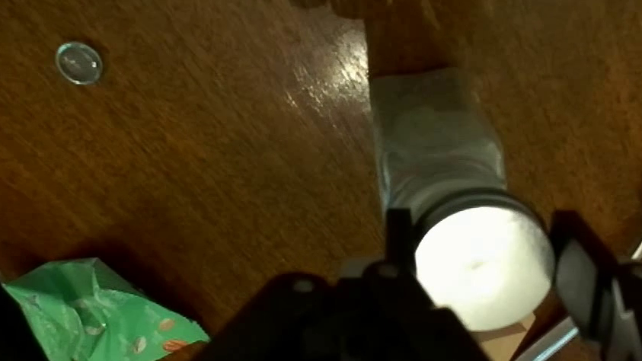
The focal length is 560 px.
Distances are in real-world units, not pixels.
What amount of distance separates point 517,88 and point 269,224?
0.460 ft

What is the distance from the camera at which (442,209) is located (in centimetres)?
15.2

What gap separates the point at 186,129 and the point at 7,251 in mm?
121

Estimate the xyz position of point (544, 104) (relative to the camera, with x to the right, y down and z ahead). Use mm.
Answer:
(105, -36, 256)

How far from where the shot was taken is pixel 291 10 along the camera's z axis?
0.24 meters

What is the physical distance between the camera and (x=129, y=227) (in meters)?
0.30

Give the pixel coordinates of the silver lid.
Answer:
(483, 266)

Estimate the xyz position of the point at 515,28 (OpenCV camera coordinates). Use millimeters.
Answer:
(85, -67, 239)

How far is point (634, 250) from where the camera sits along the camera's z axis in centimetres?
28.8

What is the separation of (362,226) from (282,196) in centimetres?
4.4

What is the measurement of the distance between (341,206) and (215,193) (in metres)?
0.06

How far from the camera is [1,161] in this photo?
0.919 ft

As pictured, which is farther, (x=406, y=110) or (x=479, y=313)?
(x=406, y=110)

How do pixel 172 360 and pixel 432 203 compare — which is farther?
pixel 172 360

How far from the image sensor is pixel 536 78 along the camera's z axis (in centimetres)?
25.0

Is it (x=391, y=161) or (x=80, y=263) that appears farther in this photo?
(x=80, y=263)

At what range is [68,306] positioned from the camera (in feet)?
0.95

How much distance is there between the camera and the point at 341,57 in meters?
0.25
